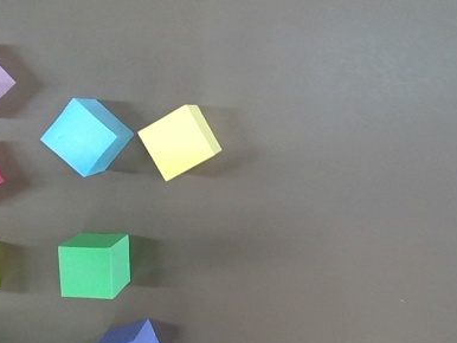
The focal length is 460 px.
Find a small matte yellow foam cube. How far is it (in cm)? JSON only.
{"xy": [179, 140], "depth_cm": 48.3}
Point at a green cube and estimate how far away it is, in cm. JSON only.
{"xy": [94, 260], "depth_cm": 51.3}
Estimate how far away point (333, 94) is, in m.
0.533
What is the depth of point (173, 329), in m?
0.593
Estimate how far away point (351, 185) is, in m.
0.554
